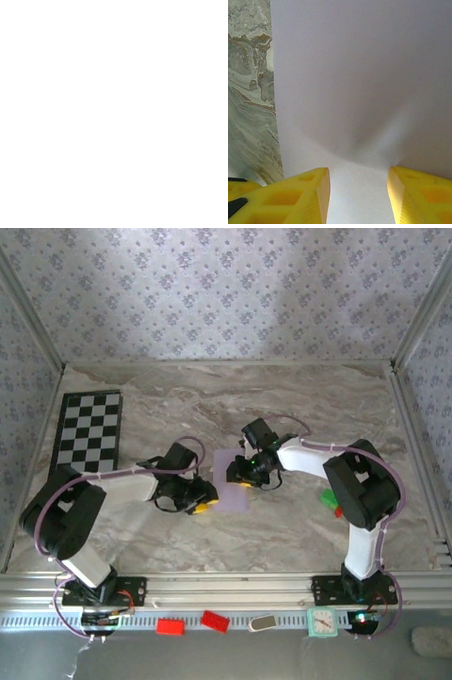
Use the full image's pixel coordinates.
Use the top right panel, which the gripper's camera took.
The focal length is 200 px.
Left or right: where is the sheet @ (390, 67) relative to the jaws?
right
